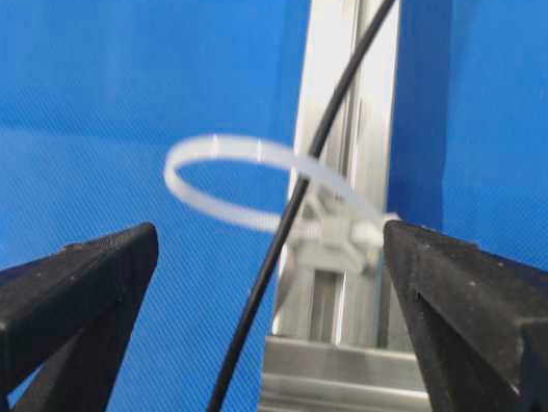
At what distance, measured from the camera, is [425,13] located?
253 mm

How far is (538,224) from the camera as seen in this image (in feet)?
0.730

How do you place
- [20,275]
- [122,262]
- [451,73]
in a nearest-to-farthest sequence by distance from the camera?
1. [20,275]
2. [122,262]
3. [451,73]

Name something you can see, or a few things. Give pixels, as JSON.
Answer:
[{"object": "wire", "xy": [262, 286]}]

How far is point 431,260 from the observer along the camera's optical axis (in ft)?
0.402

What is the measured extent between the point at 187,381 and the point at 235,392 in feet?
0.049

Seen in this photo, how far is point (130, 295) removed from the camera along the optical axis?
0.138 meters

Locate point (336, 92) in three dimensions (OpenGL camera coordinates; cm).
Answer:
(1.9, 3.5, -20.9)

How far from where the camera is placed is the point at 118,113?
0.239 metres

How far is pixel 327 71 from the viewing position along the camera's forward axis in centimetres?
21.3

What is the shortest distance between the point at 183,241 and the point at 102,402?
0.097 metres

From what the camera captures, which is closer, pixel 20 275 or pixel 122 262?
pixel 20 275

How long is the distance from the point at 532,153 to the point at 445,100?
0.035m

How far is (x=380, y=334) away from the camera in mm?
185

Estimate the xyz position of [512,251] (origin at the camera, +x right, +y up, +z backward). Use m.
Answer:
(0.077, -0.015, -0.219)

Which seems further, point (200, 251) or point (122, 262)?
point (200, 251)

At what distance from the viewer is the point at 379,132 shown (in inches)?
8.05

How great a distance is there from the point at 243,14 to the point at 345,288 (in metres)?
0.120
